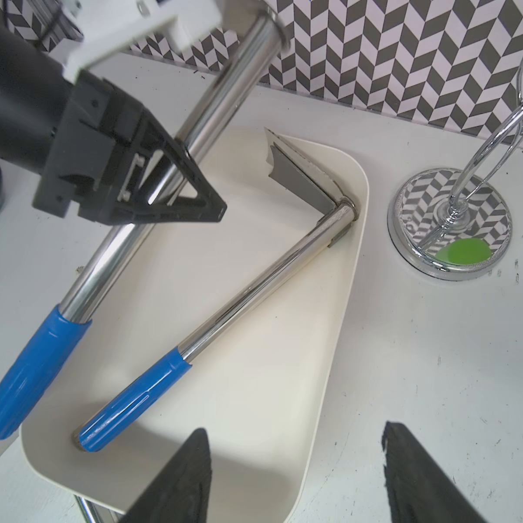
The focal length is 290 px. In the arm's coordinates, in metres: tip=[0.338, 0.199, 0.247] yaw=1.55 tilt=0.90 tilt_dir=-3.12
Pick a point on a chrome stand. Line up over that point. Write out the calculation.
Chrome stand: pixel (447, 209)
Going straight down, the gripper lands at: (284, 422)
Offset right in the image ≈ 0.211 m
Offset up in the image ≈ 0.231 m
Image right, in the arm's axes = (cos(yaw), sin(yaw)) = (cos(1.55), sin(1.55)) = (0.021, 1.000)
Image up, in the arm's axes = (-sin(yaw), cos(yaw)) = (-1.000, 0.021)
Move = offset right × image right + offset up × image up = 0.211 × (0.021, 1.000) + 0.231 × (-1.000, 0.021) = (-0.227, 0.216) m
Goal = tip + move = (0.338, 0.199) + (-0.227, 0.216) = (0.111, 0.415) m
Distance to move = √((-0.227)² + 0.216²) = 0.313 m
Already lined up (within 0.02 m)? 0.313 ≥ 0.02, so no
